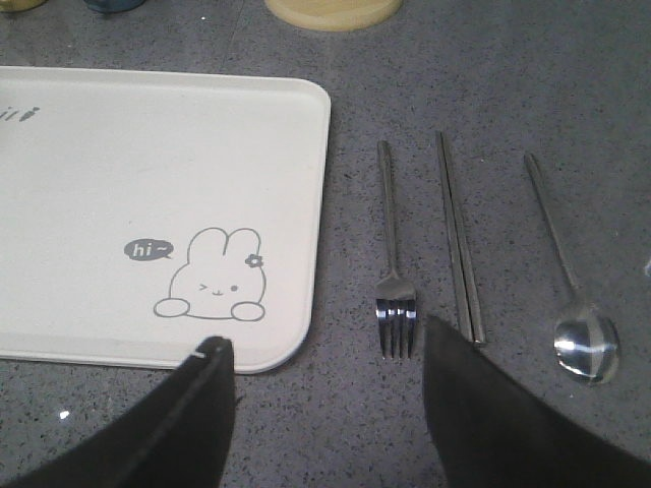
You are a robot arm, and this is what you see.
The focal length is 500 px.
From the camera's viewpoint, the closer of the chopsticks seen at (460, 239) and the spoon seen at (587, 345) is the spoon.
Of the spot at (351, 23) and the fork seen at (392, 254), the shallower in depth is the fork seen at (392, 254).
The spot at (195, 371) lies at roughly 3.7 inches from the camera.
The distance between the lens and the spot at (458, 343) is 4.1 inches.
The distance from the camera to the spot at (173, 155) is 15.3 inches.
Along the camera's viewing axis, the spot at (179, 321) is 11.8 inches out.
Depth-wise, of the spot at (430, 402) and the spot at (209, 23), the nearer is the spot at (430, 402).
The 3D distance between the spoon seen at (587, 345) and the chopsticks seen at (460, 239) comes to 3.8 inches.
